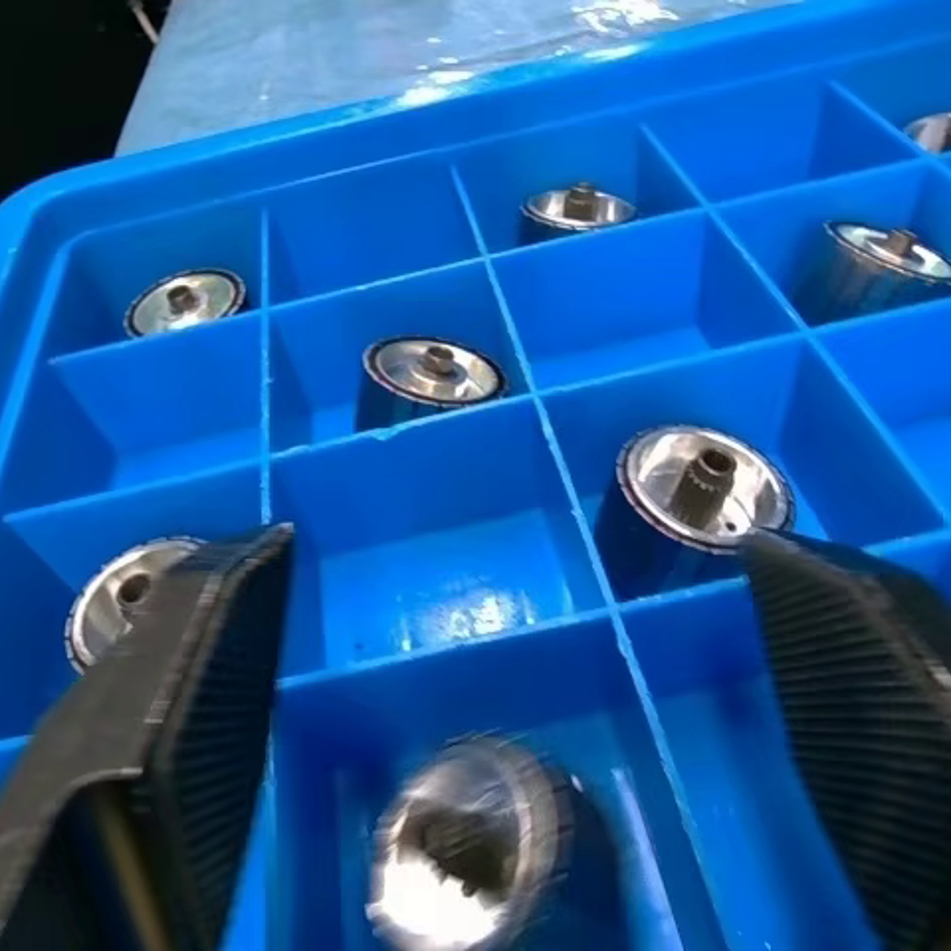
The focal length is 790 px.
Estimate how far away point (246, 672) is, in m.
0.078
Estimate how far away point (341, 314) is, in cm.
18.2
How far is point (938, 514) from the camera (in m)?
0.123
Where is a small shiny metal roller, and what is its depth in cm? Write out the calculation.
Position in the image: (191, 298)
Endpoints: (126, 315), (245, 285)
Apparent size = √((245 - 126)² + (315 - 285)²) = 123 px
Physical size ≈ 3.1 cm
Distance = focal length · physical size / apparent size = 790 · 3.1 / 123 = 19.9 cm
